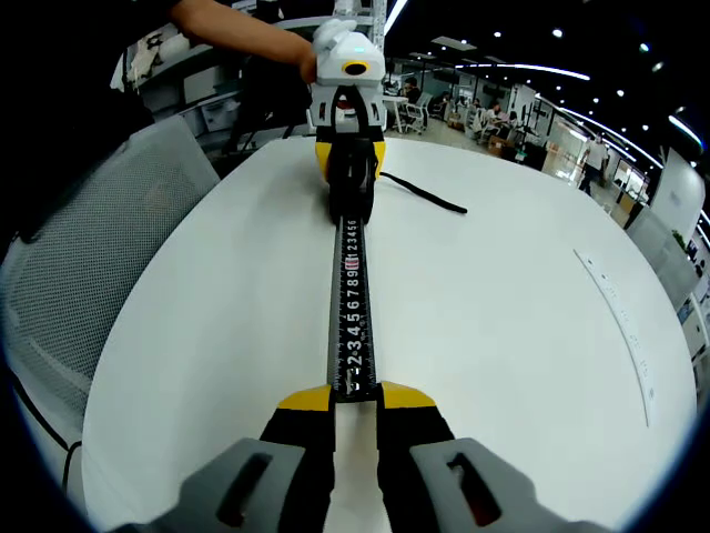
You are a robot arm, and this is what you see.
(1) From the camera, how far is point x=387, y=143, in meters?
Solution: approx. 0.492 meters
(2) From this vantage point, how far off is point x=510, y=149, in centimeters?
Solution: approx. 325.1 centimeters
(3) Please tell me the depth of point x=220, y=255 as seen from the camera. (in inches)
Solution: approx. 8.0 inches
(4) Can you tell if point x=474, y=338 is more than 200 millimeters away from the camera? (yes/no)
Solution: no
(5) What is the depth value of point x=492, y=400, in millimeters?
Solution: approx. 120 millimeters
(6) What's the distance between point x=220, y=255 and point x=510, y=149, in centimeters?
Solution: approx. 483.9 centimeters
